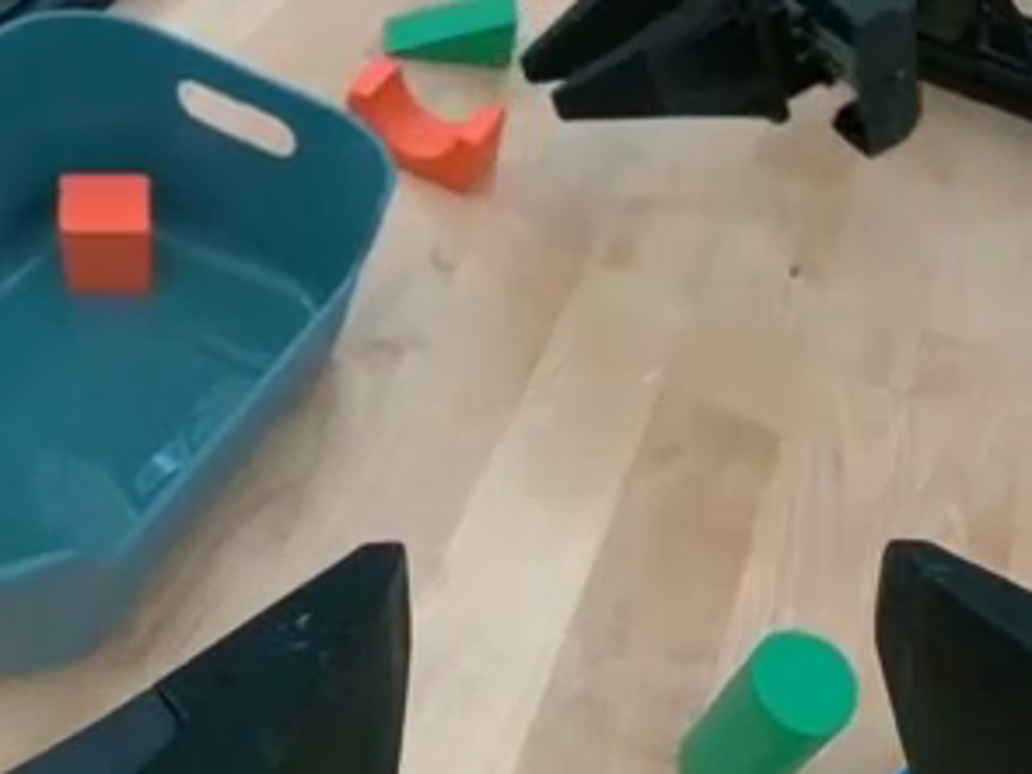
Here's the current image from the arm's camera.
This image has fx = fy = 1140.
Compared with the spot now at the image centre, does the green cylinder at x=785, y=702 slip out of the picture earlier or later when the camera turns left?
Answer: Earlier
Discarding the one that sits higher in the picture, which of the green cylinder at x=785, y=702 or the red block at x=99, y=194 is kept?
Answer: The green cylinder
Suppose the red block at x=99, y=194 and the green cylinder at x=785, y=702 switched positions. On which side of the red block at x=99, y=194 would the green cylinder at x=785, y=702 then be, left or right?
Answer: Left
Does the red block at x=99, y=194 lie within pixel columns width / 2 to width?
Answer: No
